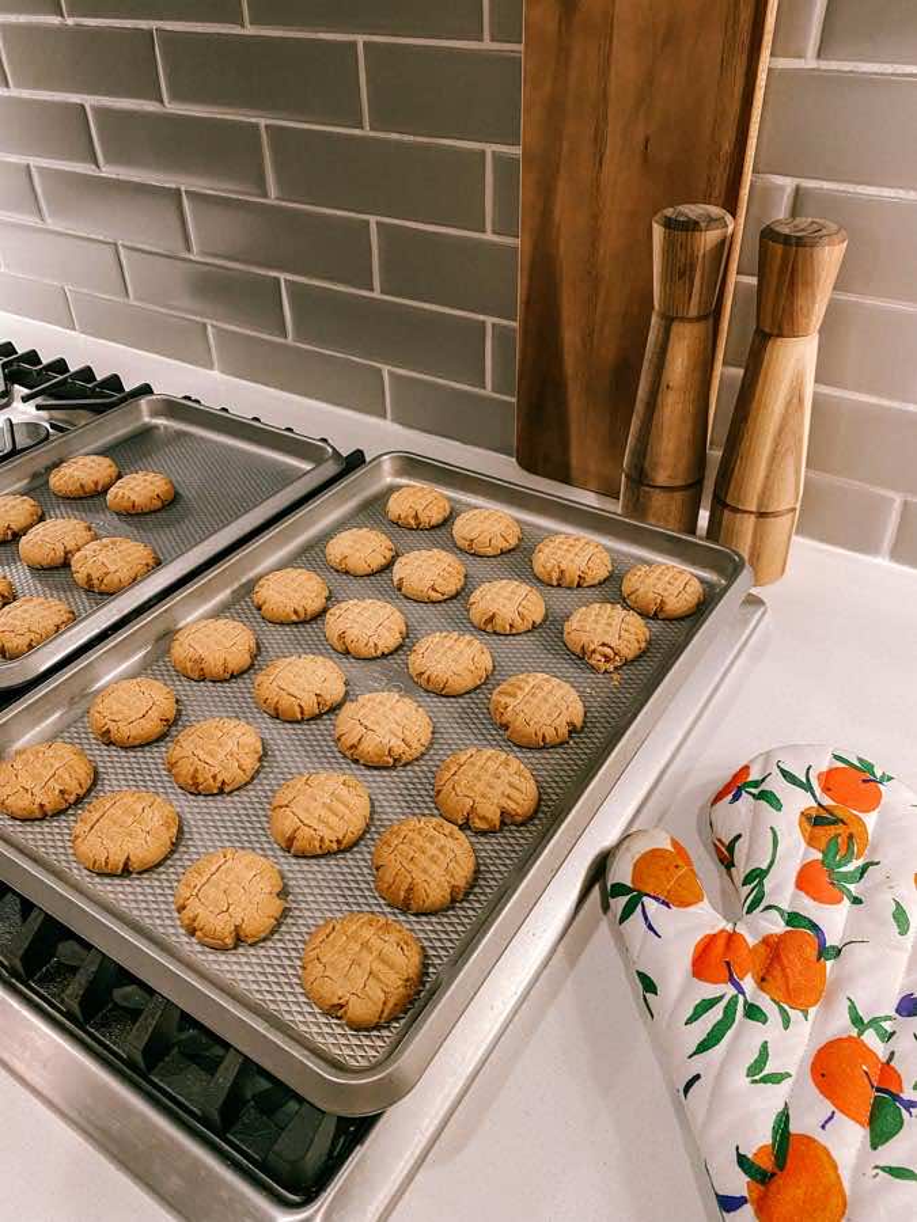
Q: What gripper opening do I need for the golden brown cookie seen at (363, 968)?
A: About 5.7 cm across.
Q: What is the direct line distance between the wooden pepper grinder seen at (777, 394) and the golden brown cookie seen at (363, 968)?
A: Approximately 43.4 cm.
Q: I'm curious how long the wooden pepper grinder seen at (777, 394) is.
A: Around 22.9 cm, longest side.
